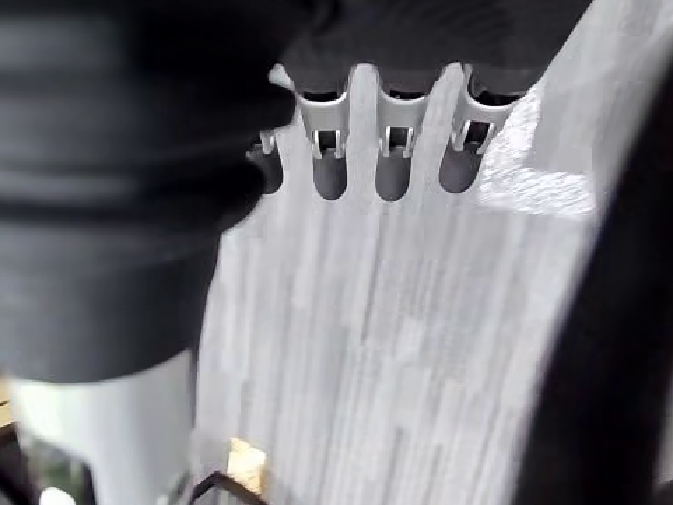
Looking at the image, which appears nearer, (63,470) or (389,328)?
(63,470)

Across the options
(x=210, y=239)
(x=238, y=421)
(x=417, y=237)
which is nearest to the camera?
(x=210, y=239)

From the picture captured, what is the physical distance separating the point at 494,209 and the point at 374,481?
51.2 centimetres

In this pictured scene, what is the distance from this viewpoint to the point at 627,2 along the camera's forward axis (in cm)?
47.9

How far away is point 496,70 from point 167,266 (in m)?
0.076

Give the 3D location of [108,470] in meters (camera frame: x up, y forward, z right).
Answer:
(-0.033, 0.063, -0.035)

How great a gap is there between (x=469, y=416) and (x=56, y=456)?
0.661 meters

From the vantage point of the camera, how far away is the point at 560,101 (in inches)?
20.70

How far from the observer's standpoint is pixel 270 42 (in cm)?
5.7

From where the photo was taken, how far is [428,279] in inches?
25.20

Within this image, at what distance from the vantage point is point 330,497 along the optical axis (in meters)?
0.796

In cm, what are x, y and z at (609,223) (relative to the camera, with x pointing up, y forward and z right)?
(3.5, 51.8, 32.7)

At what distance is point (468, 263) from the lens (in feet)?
1.996

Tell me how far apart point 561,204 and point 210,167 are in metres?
0.571

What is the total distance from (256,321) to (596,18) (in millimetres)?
693

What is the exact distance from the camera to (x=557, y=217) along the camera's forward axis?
0.545m

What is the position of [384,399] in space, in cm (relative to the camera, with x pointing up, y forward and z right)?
(-24.6, 70.9, 8.0)

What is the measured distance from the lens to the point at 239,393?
877 mm

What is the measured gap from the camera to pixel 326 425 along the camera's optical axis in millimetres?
778

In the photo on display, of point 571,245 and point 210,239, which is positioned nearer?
point 210,239

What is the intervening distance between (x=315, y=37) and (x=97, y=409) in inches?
2.68

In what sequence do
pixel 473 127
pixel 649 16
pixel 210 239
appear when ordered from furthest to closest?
pixel 649 16 → pixel 473 127 → pixel 210 239
